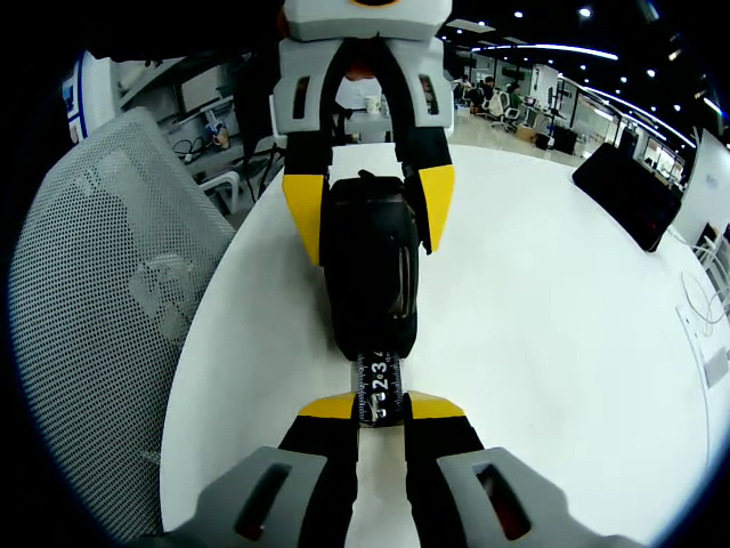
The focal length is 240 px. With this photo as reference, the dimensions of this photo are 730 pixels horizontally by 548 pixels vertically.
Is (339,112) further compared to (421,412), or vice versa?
(339,112)

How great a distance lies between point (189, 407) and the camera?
11.2cm

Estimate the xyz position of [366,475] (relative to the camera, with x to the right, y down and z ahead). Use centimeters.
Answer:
(-0.4, 9.9, 9.4)

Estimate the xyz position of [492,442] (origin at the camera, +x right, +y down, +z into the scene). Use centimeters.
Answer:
(6.5, 8.9, 9.9)

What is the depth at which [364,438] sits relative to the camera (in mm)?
109

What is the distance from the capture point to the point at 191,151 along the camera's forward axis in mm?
940

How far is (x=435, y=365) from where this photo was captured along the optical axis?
0.443 feet

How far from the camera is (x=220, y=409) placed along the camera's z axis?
0.377ft

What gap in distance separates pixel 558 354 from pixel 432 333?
9.6 cm

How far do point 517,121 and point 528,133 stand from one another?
0.440m

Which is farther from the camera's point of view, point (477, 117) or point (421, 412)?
point (477, 117)

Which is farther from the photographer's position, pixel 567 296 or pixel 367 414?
pixel 567 296

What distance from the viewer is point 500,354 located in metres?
0.135

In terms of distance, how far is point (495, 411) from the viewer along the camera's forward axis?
111mm

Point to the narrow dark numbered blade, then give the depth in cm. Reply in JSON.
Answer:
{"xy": [379, 387], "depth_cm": 12.1}

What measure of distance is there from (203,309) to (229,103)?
45.89 inches

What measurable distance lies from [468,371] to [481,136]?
12.748 feet

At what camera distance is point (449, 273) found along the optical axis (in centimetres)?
18.5
